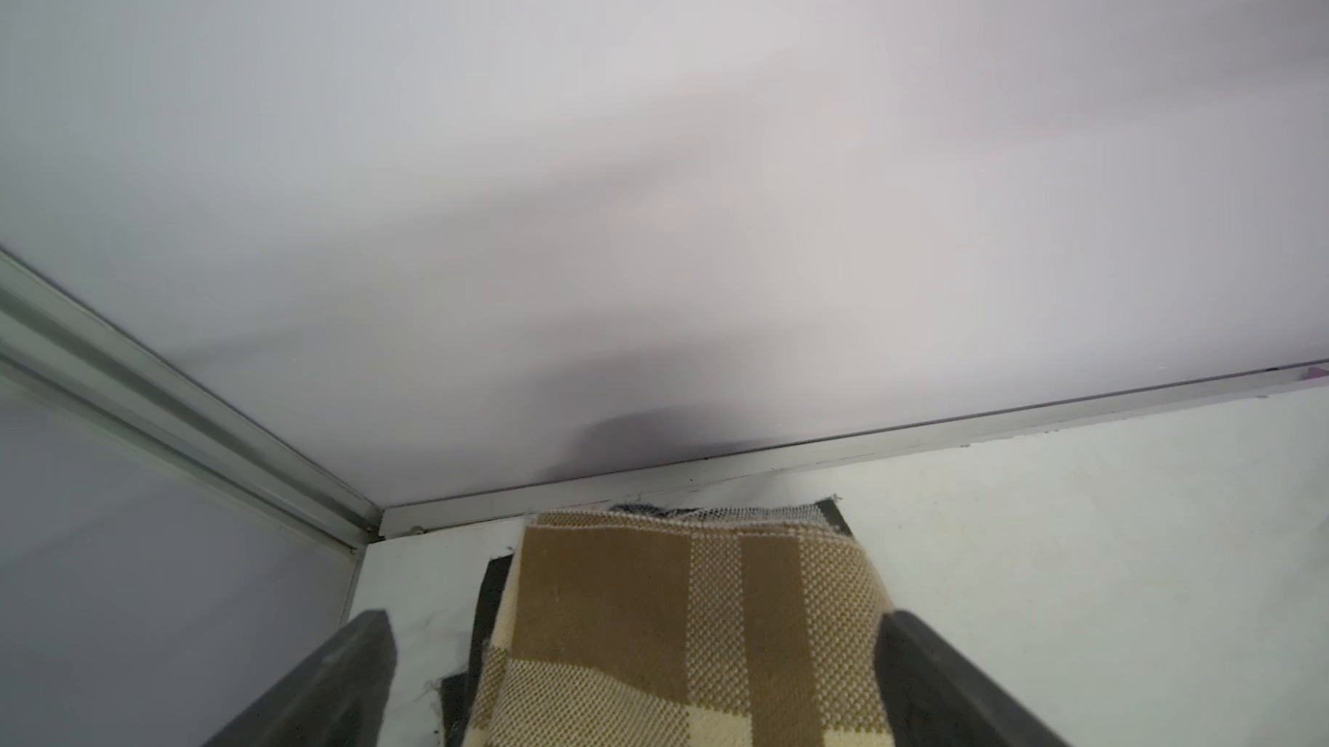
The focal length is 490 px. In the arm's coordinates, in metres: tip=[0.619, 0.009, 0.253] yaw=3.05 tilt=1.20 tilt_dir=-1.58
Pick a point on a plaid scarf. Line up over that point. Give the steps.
Plaid scarf: pixel (672, 649)
Going straight down, the gripper lands at: (714, 723)
Error right in the picture ≈ -0.015 m
Error up in the picture ≈ 0.024 m
Picture right, in the arm's axes = (cos(yaw), sin(yaw)) = (cos(3.05), sin(3.05)) = (-0.996, 0.091)
Picture up, in the arm's axes = (-sin(yaw), cos(yaw)) = (-0.091, -0.996)
Move = error right × picture right + error up × picture up = -0.015 × (-0.996, 0.091) + 0.024 × (-0.091, -0.996) = (0.013, -0.025) m
Goal = tip + move = (0.619, 0.009) + (0.013, -0.025) = (0.632, -0.016) m
Length of the move = √(0.013² + (-0.025)²) = 0.028 m
Lined up to begin with (within 0.02 m)? 0.028 ≥ 0.02, so no
